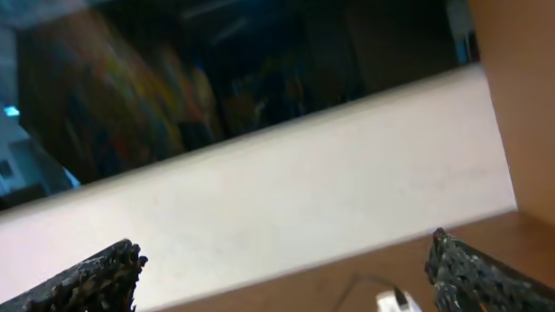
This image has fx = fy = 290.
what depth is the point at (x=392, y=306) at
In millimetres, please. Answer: 501
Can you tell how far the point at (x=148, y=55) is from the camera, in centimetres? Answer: 78
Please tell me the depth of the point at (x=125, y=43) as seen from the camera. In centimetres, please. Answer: 78
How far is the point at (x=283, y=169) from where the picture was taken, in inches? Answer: 29
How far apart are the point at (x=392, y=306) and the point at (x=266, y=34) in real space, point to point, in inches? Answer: 27
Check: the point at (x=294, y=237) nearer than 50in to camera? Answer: Yes
